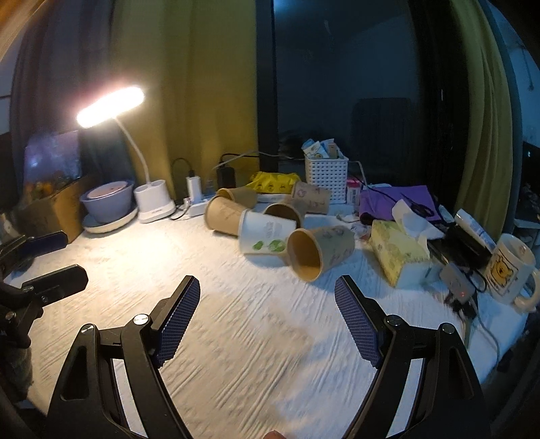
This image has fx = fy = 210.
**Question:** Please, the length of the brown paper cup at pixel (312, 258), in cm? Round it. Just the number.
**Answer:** 10

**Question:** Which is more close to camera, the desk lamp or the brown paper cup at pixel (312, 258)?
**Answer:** brown paper cup

